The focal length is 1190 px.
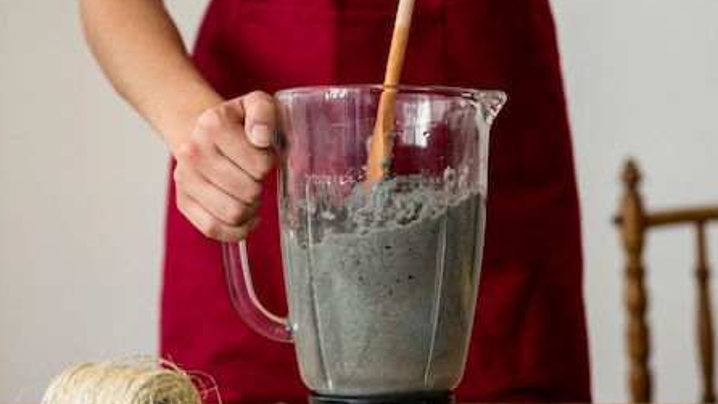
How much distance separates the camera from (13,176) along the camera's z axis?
2.37m

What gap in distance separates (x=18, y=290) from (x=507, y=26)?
1.45 m

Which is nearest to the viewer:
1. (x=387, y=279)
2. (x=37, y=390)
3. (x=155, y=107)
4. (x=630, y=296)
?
(x=387, y=279)

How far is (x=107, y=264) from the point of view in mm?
2386

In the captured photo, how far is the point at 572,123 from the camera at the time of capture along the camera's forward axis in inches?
96.8

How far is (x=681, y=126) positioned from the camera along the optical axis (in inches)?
95.7

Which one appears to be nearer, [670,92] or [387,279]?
[387,279]

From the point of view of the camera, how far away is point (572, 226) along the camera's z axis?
3.99 feet

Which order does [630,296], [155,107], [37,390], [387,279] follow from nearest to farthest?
[387,279], [155,107], [630,296], [37,390]

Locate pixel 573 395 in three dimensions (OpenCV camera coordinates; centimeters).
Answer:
(22, 20, 119)

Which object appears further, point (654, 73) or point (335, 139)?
point (654, 73)

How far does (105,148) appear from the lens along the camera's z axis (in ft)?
7.82

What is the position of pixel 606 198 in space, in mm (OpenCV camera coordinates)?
(512, -7, 2449)

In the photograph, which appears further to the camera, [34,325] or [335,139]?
[34,325]

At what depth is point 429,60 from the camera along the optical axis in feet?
3.85

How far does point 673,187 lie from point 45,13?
1317 millimetres

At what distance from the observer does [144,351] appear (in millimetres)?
2274

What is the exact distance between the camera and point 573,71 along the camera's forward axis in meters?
2.46

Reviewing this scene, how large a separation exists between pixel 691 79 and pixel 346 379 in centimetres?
183

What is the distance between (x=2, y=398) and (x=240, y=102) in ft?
5.59

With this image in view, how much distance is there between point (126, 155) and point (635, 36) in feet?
3.51

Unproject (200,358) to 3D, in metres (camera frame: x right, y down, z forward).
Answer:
(-0.16, 0.16, 1.19)

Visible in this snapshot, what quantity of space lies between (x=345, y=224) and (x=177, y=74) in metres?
0.33
